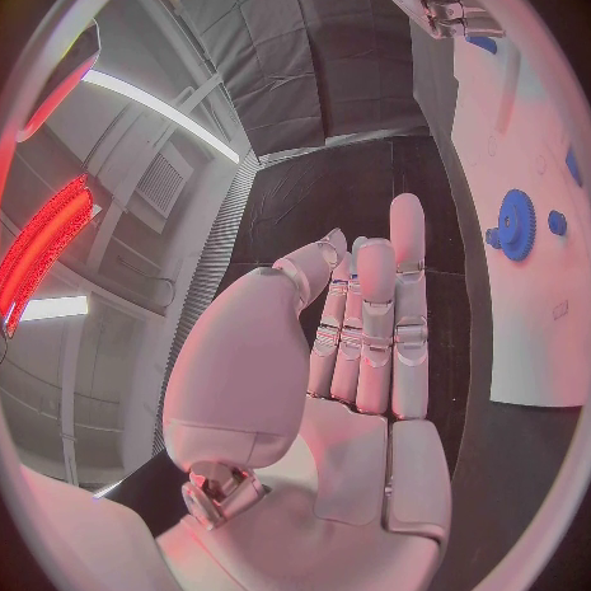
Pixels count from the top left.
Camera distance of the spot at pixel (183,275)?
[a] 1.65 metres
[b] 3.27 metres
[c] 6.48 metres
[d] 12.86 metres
a
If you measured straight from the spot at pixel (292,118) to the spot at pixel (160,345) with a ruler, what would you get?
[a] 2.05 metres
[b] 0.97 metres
a
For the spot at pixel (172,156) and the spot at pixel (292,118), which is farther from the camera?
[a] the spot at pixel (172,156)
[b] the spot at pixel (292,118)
a
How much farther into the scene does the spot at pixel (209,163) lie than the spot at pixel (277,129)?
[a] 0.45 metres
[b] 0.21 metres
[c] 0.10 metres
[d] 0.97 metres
d
